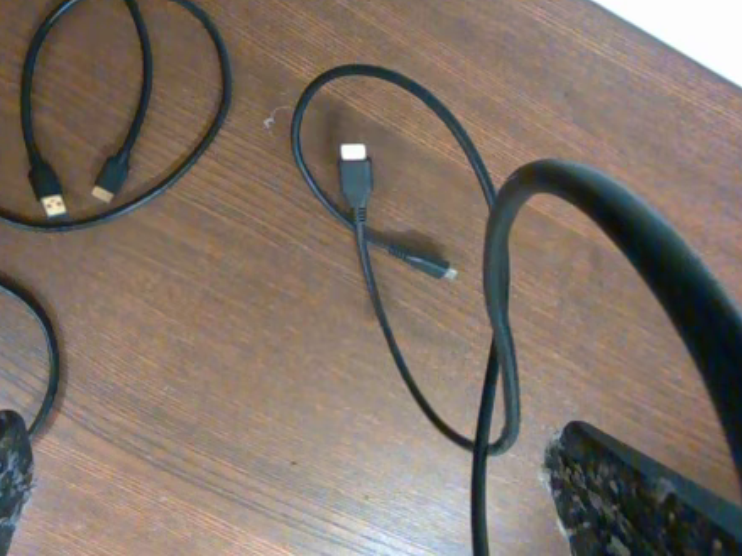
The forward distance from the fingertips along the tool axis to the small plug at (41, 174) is 264 millimeters.
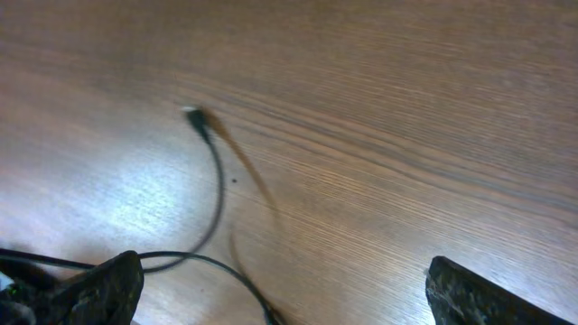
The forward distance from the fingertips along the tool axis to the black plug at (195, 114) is 235 millimeters.
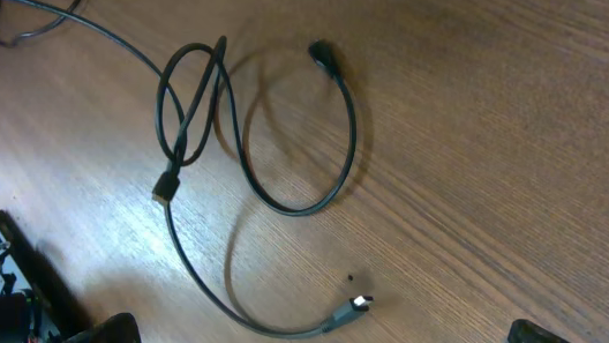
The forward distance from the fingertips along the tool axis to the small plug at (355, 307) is 164 millimeters.
